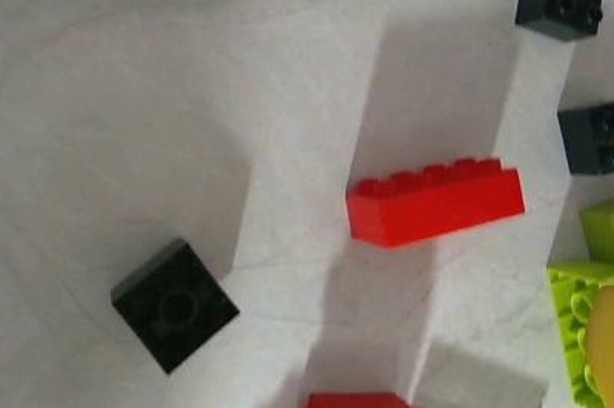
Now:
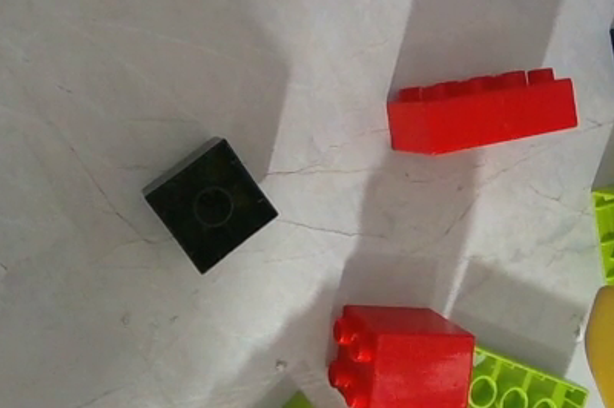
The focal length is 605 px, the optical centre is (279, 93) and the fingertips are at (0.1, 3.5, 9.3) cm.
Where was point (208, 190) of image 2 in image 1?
[172, 293]
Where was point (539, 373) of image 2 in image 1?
out of view
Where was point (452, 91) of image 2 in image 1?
[405, 184]
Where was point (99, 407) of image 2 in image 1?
out of view
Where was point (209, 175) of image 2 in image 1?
[173, 278]
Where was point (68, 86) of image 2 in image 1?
[38, 193]
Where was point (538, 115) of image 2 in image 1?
[486, 205]
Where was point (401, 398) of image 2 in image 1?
out of view
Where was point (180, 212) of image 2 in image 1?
[146, 315]
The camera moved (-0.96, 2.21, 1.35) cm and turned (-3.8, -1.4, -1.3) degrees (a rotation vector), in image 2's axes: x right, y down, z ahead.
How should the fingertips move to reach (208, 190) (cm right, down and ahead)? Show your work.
Same point in image 1: (172, 293)
Lens distortion: small
Corrected for the turn = (172, 293) rotated by (3.8, 1.4, 1.3) degrees = (185, 246)
Parallax in y = 246 - 190 = 56 px
Pixels from centre = 246 - 93 = 153 px
Depth = (focal length * move down - pixels from centre * move ahead) / parallax = (605 * 2.21 - 153 * 1.35) / 56 = (1337.05 - 206.55) / 56 = 1130.5 / 56 = 20.2 cm
Right of the camera = (x - centre x) * depth / focal length = (208 - 279) * 20.2 / 605 = -2.4 cm
Down from the camera = (y - centre y) * depth / focal length = (190 - 93) * 20.2 / 605 = 3.2 cm
From the fingertips = (right, down, depth) - fingertips = (-2.4, 3.2, 20.2) - (0.1, 3.5, 9.3) = (-2.5, -0.3, 10.9) cm
If I closed now, would that point be between the fingertips? no
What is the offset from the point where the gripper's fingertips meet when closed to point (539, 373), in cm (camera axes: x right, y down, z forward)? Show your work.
Same point in image 1: out of view, so can't triangulate
Depth: about 24.0 cm
Right of the camera = (x - centre x) * depth / focal length = (539 - 279) * 24.0 / 605 = 10.3 cm
Down from the camera = (y - centre y) * depth / focal length = (373 - 93) * 24.0 / 605 = 11.1 cm
From the fingertips = (right, down, depth) - fingertips = (10.3, 11.1, 24.0) - (0.1, 3.5, 9.3) = (10.2, 7.6, 14.7) cm
If I closed now, would that point be between the fingertips? no
